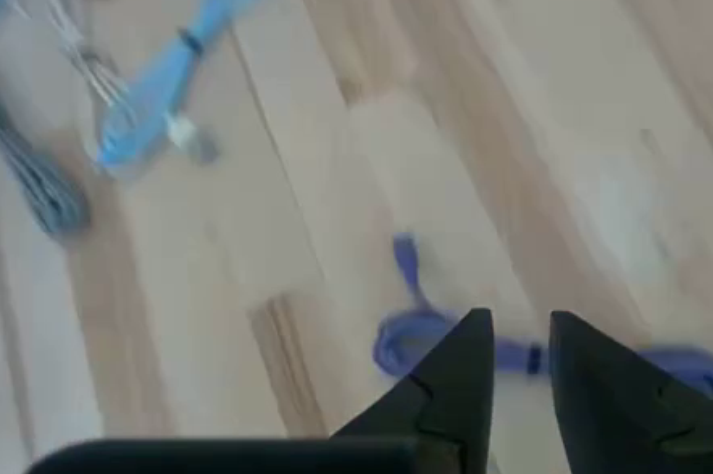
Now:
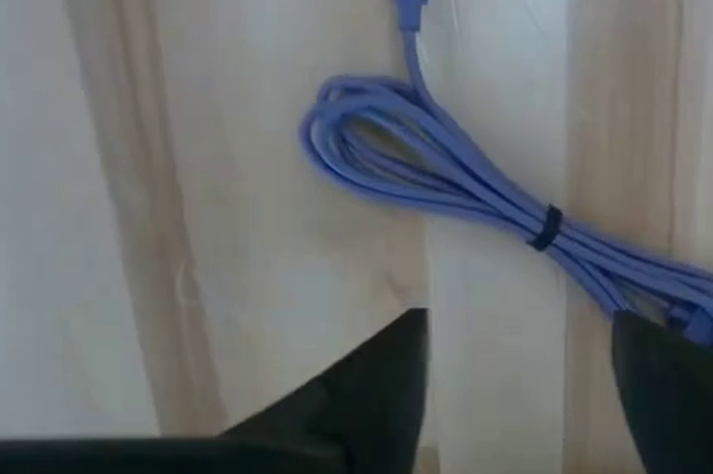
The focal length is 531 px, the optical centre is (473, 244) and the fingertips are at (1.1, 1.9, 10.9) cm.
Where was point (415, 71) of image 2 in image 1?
[422, 301]
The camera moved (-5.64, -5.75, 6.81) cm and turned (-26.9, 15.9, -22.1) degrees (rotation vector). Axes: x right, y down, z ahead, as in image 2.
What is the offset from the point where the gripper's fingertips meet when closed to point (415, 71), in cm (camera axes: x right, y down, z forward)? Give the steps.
Match in image 1: (422, 301)
Lens distortion: small
Corrected for the turn = (422, 301) rotated by (26.9, -15.9, 22.1) degrees = (288, -18)
Shift in x = 288 − 415 = -127 px
Pixels from centre = 288 − 473 = -185 px
Depth = (focal length × move right − pixels from centre × move ahead) ÷ shift = (531 × (-5.64) − (-185) × 6.81) ÷ (-127) = (-2994.84 − (-1259.85)) ÷ (-127) = -1734.99 ÷ (-127) = 13.7 cm
Right of the camera = (x − centre x) × depth ÷ focal length = (415 − 473) × 13.7 ÷ 531 = -1.5 cm
Down from the camera = (y − centre y) × depth ÷ focal length = (71 − 244) × 13.7 ÷ 531 = -4.5 cm
Offset = (right, down, depth) − fingertips = (-1.5, -4.5, 13.7) − (1.1, 1.9, 10.9) = (-2.6, -6.4, 2.8) cm
Would the fingertips close on that exact spot? no
